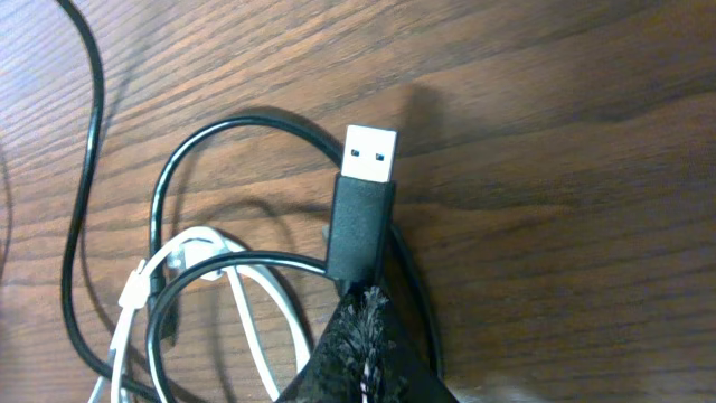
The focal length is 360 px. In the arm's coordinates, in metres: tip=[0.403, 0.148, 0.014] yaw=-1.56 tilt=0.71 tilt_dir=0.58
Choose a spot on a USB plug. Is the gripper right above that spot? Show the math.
USB plug: pixel (364, 194)
Where the gripper would land: (383, 320)
Gap right in the image ≈ 0.006 m (measured parallel to the ground, though from here the point appears left of the landing spot)
Gap up in the image ≈ 0.035 m
Image right, in the arm's axes = (cos(yaw), sin(yaw)) = (cos(-1.56), sin(-1.56)) = (0.011, -1.000)
Image up, in the arm's axes = (-sin(yaw), cos(yaw)) = (1.000, 0.011)
Move = gap right × image right + gap up × image up = 0.006 × (0.011, -1.000) + 0.035 × (1.000, 0.011) = (0.035, -0.006) m
New position = tip + move = (0.403, 0.148) + (0.035, -0.006) = (0.438, 0.142) m
Length of the move = √(0.035² + (-0.006)²) = 0.036 m
Lined up (within 0.02 m)? 0.036 ≥ 0.02, so no
